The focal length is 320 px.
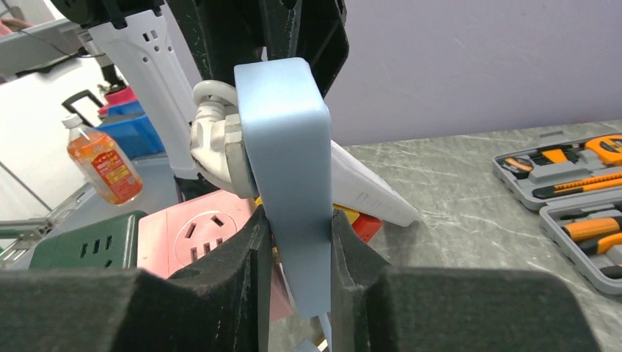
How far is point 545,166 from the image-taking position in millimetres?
475

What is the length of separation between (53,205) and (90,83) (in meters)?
0.999

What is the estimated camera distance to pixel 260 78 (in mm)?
99

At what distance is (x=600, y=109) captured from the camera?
578 millimetres

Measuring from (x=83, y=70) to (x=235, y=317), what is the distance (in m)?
3.166

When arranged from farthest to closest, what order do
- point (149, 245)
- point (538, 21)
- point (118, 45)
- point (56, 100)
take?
point (56, 100) → point (538, 21) → point (118, 45) → point (149, 245)

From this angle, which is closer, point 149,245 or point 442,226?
point 149,245

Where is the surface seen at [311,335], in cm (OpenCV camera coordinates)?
(-0.6, 18.5, 36.5)

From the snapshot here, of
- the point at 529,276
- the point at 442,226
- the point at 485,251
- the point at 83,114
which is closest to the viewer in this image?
the point at 529,276

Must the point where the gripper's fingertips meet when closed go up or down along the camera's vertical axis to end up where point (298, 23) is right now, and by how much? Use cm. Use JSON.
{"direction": "up", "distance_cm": 8.6}

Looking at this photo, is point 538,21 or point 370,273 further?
point 538,21

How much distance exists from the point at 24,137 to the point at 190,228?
2791 mm

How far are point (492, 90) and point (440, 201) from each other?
0.264 m

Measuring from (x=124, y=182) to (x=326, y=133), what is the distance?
2.362 feet

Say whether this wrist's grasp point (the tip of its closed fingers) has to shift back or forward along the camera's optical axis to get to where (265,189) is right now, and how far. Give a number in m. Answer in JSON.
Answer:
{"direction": "back", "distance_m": 0.042}

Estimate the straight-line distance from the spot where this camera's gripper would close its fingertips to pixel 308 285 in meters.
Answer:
0.037

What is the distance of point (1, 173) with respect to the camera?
204.5 cm

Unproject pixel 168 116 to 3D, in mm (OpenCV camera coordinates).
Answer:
(-180, -70, 384)

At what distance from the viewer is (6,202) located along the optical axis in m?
2.064

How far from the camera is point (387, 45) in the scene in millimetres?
586

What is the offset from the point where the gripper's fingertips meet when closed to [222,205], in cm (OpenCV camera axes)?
(-4.0, -0.3, 0.7)

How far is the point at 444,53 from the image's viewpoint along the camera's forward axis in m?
0.575

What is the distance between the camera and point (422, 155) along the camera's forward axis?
604mm

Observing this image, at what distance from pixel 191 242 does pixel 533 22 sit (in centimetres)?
62.8

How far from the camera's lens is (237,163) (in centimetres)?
10.7

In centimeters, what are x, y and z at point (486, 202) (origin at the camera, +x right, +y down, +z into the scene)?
(25.1, 4.2, 46.8)

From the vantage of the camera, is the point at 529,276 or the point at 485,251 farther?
the point at 485,251
